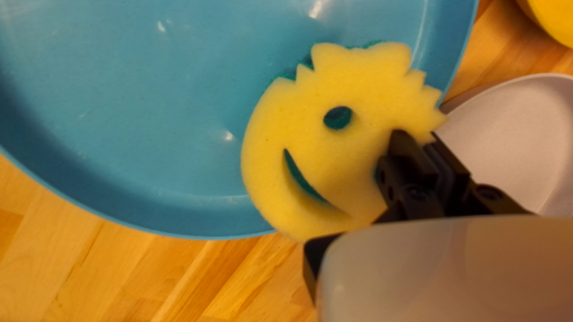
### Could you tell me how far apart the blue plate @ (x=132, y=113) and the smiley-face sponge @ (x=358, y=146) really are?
11.8 centimeters

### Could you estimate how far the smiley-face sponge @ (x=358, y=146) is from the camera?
14.8 centimeters

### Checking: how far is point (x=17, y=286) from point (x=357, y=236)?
23.1 centimeters

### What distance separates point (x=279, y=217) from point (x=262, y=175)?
2.4 centimeters

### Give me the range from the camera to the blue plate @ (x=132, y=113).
16.8 centimeters

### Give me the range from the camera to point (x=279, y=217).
16.0 centimeters

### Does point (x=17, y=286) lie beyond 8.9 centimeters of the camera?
yes

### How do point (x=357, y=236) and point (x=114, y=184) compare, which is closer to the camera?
point (x=357, y=236)

